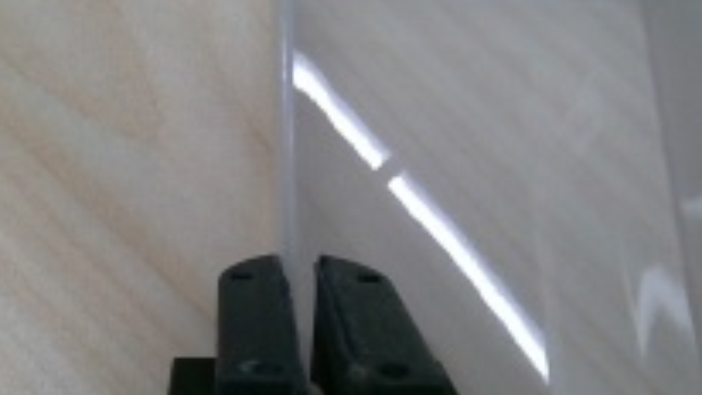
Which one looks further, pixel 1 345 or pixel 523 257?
pixel 523 257

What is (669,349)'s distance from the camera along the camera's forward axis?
0.128 metres

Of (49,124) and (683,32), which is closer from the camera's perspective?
(49,124)

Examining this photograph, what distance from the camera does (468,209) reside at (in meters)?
0.129

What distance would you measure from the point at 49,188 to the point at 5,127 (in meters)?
0.013

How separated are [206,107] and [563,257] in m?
0.065

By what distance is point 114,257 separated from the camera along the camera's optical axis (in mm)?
113

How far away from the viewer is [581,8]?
0.149 metres

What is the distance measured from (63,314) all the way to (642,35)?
0.377ft

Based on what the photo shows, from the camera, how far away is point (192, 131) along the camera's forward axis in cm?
12.4

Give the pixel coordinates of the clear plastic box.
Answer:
(594, 195)

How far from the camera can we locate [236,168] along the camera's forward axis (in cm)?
12.3

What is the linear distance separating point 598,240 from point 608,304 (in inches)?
0.44

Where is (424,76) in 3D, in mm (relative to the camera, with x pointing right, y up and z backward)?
(12, 21, -137)

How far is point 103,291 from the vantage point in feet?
0.364

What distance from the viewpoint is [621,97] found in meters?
0.144

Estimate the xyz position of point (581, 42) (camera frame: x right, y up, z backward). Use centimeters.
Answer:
(4.1, 2.8, -14.6)

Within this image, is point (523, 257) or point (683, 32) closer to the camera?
point (523, 257)
